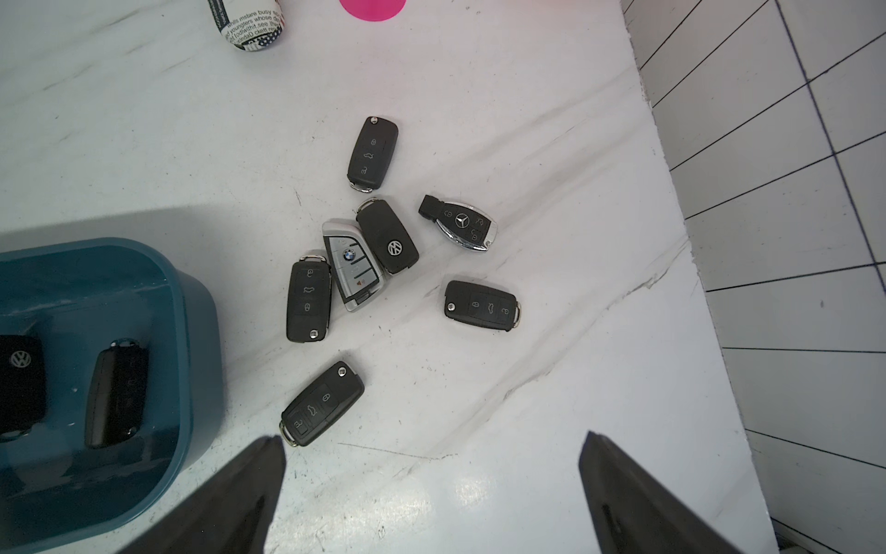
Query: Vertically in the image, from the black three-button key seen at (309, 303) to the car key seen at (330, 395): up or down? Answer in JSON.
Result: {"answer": "down"}
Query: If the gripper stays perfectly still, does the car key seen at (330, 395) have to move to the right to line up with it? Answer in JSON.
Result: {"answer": true}
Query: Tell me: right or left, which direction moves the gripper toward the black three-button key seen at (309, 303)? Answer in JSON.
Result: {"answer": "left"}
